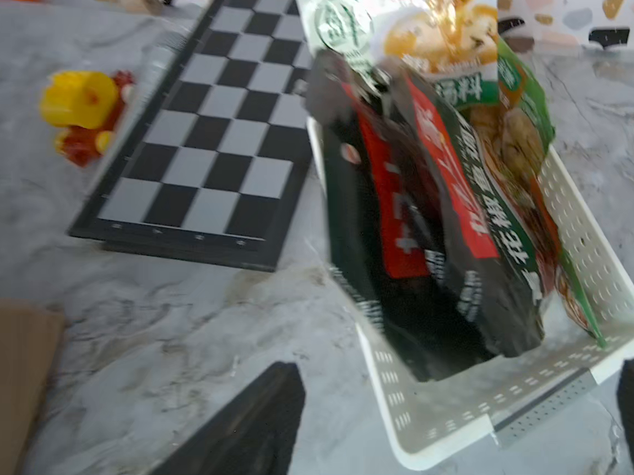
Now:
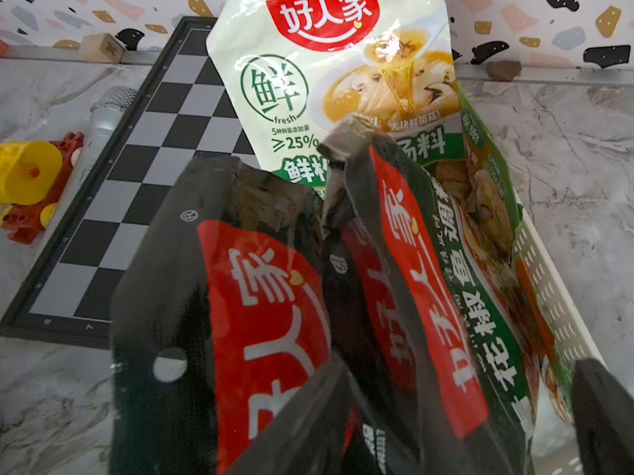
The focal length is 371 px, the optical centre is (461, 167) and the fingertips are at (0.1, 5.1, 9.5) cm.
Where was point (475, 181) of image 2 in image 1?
[505, 122]
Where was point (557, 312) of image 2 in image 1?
[574, 228]
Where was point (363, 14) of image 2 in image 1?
out of view
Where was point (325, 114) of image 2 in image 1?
[385, 52]
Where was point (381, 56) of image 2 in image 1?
[437, 5]
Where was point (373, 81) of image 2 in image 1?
[427, 26]
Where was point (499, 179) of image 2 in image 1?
[533, 110]
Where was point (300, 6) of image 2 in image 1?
out of view
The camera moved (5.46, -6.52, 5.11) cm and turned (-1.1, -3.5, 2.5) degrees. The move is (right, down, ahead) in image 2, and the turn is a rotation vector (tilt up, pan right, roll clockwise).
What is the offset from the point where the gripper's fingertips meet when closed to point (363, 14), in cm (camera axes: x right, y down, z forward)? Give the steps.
Same point in image 1: out of view, so can't triangulate
Depth ≈ 27.4 cm
Right of the camera ≈ -7.3 cm
Down from the camera ≈ -10.6 cm
From the fingertips = (right, down, depth) - fingertips = (-7.3, -10.6, 27.4) - (0.1, 5.1, 9.5) = (-7.4, -15.7, 17.9) cm
Between the fingers? no
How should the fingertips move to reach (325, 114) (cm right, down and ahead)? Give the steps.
Same point in image 1: (385, 52)
Lens distortion: small
Without the rotation = (385, 52) rotated by (1.1, 3.5, -2.5) degrees = (403, 48)
Disparity in x = 403 - 325 = 78 px
Pixels from centre = 403 - 461 = -58 px
Depth = (focal length · move right - pixels from centre · move ahead) / disparity = (371 · 5.46 - (-58) · 5.11) / 78 = (2025.66 - (-296.38)) / 78 = 2322.04 / 78 = 29.8 cm
Right of the camera ≈ -11.0 cm
Down from the camera ≈ -4.0 cm
From the fingertips = (right, down, depth) - fingertips = (-11.0, -4.0, 29.8) - (0.1, 5.1, 9.5) = (-11.1, -9.1, 20.3) cm
Between the fingers? no
